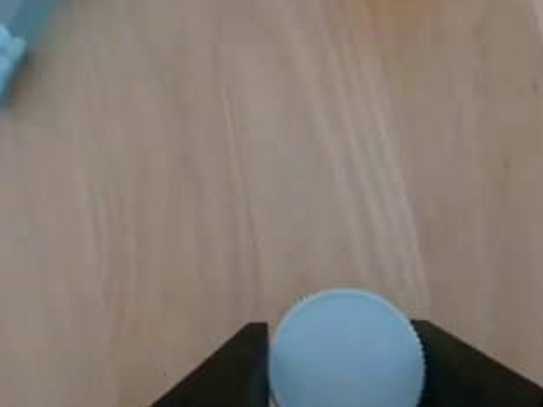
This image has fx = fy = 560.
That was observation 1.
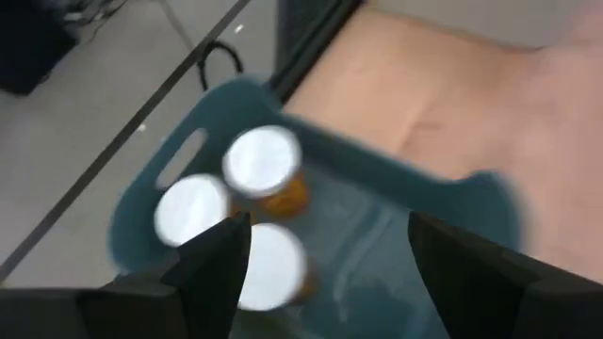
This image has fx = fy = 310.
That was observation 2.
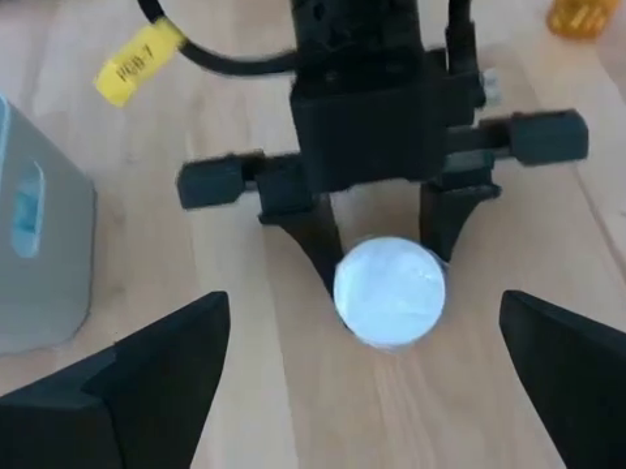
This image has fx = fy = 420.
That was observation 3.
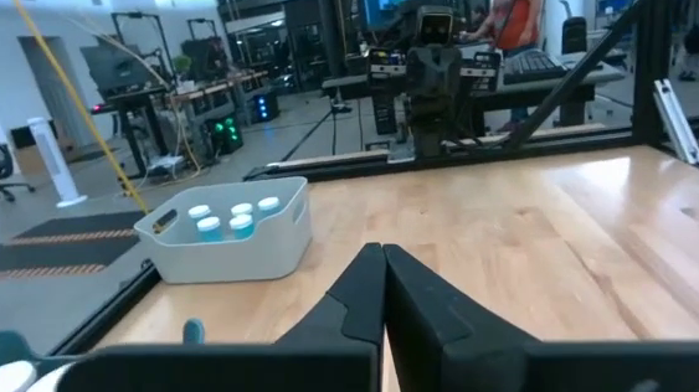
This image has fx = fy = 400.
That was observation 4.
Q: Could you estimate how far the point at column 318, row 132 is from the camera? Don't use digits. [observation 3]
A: Five inches
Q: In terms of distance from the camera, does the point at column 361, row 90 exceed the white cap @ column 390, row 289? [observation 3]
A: No
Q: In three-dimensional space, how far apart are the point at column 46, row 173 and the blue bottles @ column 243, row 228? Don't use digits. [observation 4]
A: Two hundred twenty-seven inches
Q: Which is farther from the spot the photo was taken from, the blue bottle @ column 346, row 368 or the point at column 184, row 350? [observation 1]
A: The point at column 184, row 350
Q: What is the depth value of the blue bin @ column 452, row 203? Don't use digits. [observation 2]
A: Seven inches
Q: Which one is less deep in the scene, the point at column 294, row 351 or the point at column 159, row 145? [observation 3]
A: The point at column 294, row 351
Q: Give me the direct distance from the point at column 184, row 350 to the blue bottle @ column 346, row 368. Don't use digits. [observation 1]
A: Three inches
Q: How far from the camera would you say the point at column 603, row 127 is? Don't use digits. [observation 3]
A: Ten inches
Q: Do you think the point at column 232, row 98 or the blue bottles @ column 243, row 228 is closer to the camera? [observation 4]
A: The blue bottles @ column 243, row 228
